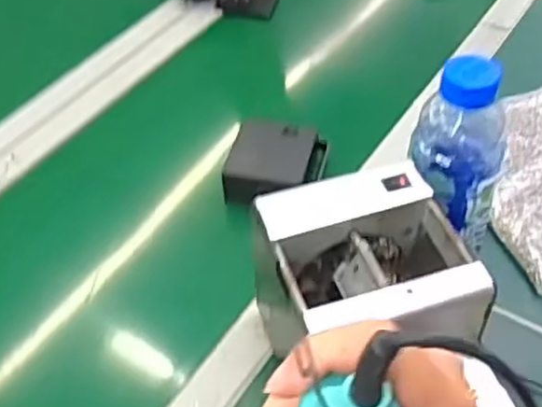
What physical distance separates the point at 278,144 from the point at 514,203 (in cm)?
23.0

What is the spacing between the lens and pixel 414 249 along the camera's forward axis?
1.753 ft

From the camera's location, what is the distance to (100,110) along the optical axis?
2.688ft

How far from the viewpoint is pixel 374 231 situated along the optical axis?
1.636 feet

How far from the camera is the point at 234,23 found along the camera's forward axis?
92.8 centimetres

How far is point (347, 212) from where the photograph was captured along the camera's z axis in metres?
0.483

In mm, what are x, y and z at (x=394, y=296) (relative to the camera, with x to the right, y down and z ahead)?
(76, 57, 436)

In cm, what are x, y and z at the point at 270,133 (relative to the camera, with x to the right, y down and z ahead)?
(-0.1, -7.1, 70.4)

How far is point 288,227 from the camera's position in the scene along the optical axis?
475mm

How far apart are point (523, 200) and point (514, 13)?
1.079ft

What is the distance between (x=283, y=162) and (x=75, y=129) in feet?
0.882

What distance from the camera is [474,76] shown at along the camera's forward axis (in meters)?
0.485

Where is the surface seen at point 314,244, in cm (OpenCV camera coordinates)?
(3.0, 2.8, 48.4)

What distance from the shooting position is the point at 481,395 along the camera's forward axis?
46.5 centimetres

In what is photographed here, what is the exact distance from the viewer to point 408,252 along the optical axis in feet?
1.724
